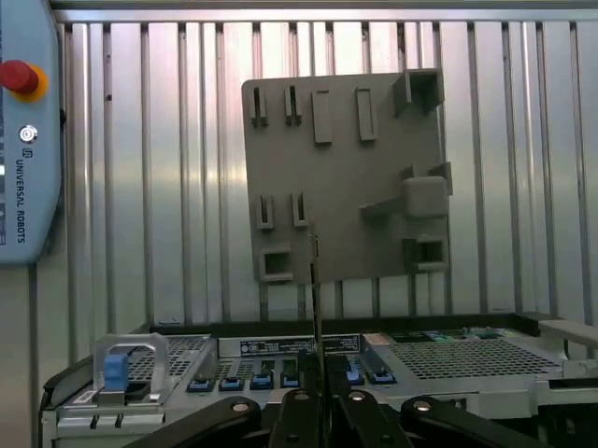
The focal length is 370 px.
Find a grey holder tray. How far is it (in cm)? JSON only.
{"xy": [343, 148], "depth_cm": 38.8}
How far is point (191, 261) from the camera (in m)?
0.387
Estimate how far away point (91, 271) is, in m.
0.381
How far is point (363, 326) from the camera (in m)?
0.377
